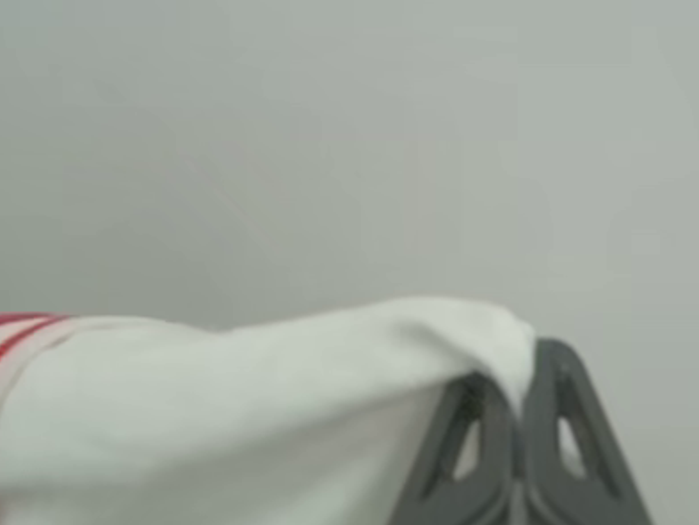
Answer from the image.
- the point at [441, 89] distance to camera (cm): 50.6
- the point at [612, 102] camera range (cm): 46.1
- distance between the point at [130, 64] and the point at [274, 89] (cm): 10.6
- the point at [329, 61] depth from viewpoint (cm): 53.6
- direct distance the point at [612, 102]–the point at [596, 298] (cm): 11.1
- camera depth of the point at [207, 104] (cm): 58.3
- camera range to the point at [596, 298] (cm): 48.8
- the point at [130, 64] depth (cm): 60.2
